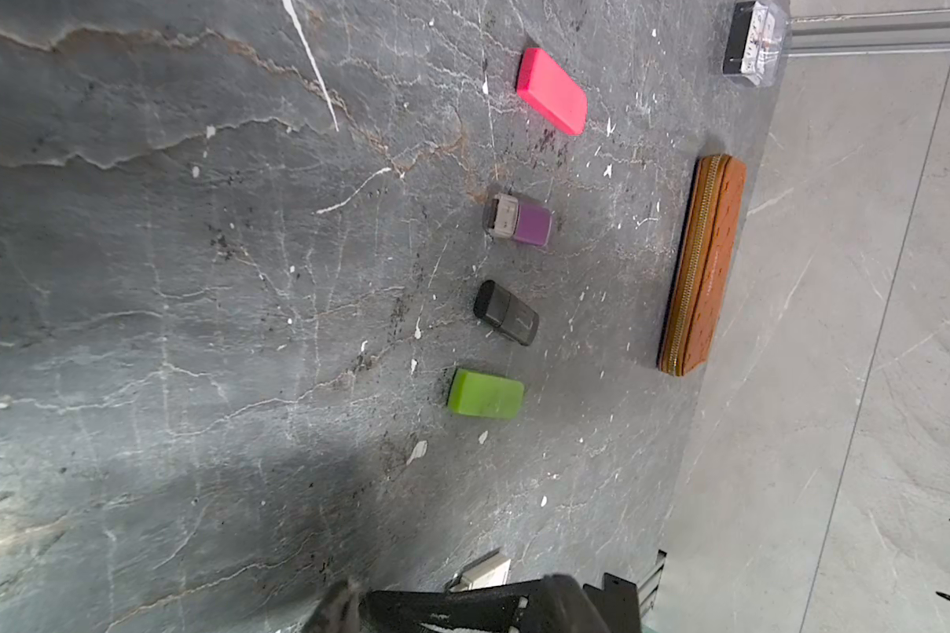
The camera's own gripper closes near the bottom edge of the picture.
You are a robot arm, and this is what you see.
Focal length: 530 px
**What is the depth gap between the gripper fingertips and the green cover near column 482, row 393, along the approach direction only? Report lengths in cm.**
13.7

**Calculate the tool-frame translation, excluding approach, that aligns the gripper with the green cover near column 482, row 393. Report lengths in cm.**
right by 1.4 / down by 5.0

